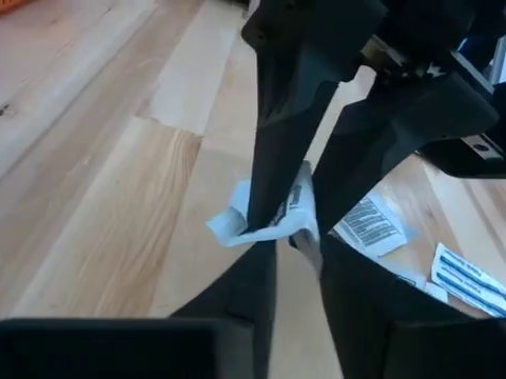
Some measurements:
The white blue-printed bandage packet at 461,278: how far in front of the fingers, along the direction the hand points in inches? Just the number.
=> 3.2
Exercise: find the lateral displacement from the fingertips to the white blue-printed bandage packet at 461,278. In inches, please. Just the number. Positive means right.
=> +4.2
